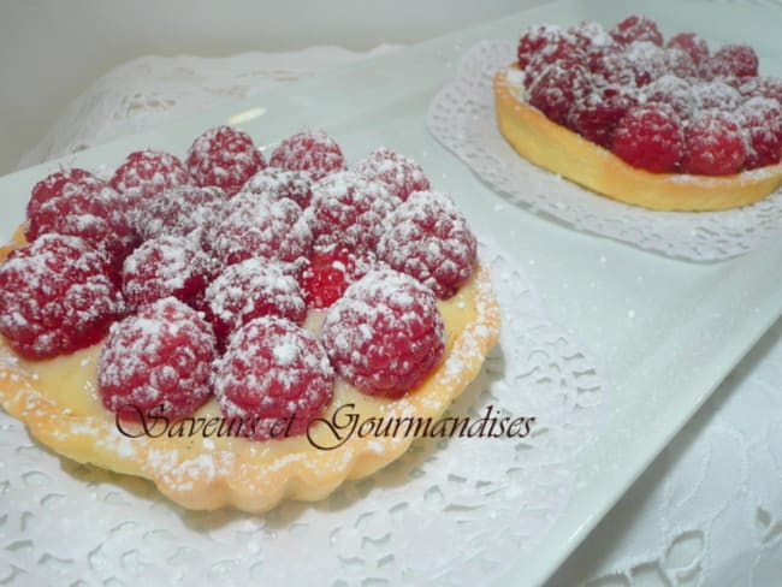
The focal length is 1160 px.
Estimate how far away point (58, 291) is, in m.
0.199
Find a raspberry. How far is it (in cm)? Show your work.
Location: (385, 333)
Opposite edges: (375, 395), (394, 271)
Size in pixels = √((394 - 375)² + (395 - 271)²) = 125 px
Physical size ≈ 2.1 cm
Depth = focal length × physical size / size in pixels = 1160 × 2.1 / 125 = 19.5 cm
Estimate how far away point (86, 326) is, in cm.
20.2
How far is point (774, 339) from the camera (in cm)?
23.9
